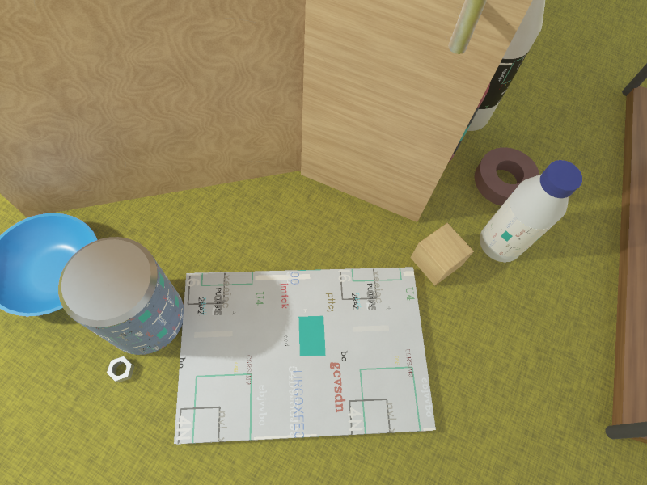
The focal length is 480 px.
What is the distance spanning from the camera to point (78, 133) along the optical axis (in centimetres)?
41.1

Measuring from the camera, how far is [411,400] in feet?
1.435

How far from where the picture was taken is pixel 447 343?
472mm

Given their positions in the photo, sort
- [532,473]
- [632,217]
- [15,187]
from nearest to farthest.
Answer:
[532,473]
[15,187]
[632,217]

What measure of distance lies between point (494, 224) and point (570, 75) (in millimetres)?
296

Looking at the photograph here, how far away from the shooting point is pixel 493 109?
0.559 metres

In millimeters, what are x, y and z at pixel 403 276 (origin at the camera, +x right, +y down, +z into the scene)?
(82, 35, 488)

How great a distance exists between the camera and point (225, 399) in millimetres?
428

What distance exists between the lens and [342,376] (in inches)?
17.44

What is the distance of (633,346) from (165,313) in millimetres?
444

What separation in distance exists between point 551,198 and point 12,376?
1.664 ft

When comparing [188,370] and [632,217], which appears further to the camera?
[632,217]

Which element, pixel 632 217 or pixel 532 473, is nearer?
pixel 532 473

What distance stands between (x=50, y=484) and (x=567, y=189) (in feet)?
1.633

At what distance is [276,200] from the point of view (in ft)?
1.733

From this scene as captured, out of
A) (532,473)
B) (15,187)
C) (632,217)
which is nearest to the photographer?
(532,473)

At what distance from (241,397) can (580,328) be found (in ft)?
1.131

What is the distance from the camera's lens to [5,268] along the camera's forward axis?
1.515 feet

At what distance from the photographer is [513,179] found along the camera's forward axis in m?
0.558

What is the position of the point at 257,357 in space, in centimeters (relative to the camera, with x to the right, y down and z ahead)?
(-6.2, 10.8, 44.5)

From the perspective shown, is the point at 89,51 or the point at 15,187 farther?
the point at 15,187

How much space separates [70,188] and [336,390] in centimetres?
32.8

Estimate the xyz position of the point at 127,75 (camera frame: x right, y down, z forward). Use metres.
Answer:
(-0.151, -0.129, 0.367)
